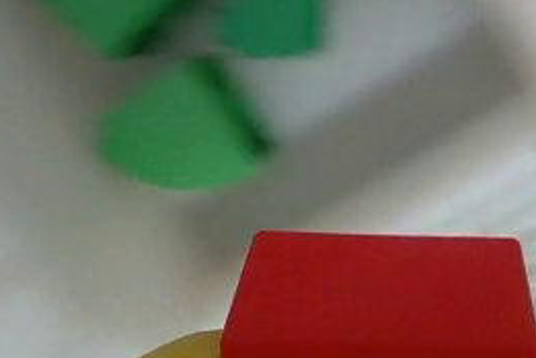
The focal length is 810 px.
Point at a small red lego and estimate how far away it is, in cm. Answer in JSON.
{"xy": [385, 356], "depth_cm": 7.5}
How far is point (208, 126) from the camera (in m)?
0.191
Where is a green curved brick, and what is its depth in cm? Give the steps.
Position in the image: (183, 132)
Opposite edges: (147, 83), (208, 189)
Size in pixels = sqrt((208 - 147)^2 + (189 - 83)^2) = 122 px
True size: about 2.9 cm
Distance = focal length * true size / size in pixels = 810 * 2.9 / 122 = 19.3 cm
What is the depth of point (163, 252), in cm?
20.1
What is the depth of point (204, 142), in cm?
19.1
